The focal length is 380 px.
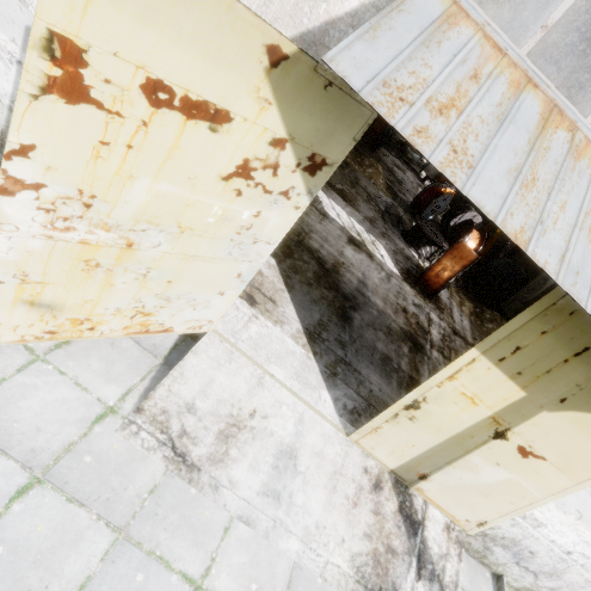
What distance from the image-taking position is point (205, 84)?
9.79ft

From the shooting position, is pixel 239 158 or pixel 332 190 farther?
pixel 332 190

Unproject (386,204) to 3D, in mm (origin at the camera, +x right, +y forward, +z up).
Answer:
(4363, 18058, 4262)

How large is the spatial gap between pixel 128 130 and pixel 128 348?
10.9ft

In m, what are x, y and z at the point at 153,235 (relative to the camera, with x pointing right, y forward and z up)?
(-1.38, 3.92, 0.58)

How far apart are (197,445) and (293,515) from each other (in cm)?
159

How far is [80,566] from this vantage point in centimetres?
361

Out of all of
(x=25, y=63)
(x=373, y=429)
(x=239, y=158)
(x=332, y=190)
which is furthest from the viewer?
(x=332, y=190)

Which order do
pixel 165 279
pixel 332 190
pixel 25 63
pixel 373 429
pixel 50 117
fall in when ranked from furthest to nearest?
pixel 332 190 > pixel 373 429 > pixel 165 279 > pixel 50 117 > pixel 25 63

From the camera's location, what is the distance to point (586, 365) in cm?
441

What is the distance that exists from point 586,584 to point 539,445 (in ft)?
10.8

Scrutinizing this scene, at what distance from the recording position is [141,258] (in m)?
4.09

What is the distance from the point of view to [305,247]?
989 centimetres

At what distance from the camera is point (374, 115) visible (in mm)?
3977

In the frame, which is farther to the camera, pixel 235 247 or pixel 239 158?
pixel 235 247

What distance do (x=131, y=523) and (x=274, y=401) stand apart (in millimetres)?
2395

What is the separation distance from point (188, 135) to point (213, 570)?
4.42 m

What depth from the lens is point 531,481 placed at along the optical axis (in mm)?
5374

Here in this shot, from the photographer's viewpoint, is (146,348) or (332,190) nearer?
(146,348)

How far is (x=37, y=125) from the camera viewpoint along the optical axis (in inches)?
107

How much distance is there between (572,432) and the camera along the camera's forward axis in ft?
15.9

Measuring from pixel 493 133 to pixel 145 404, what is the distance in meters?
4.78

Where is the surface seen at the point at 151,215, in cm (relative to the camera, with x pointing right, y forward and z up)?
(-133, 371, 73)
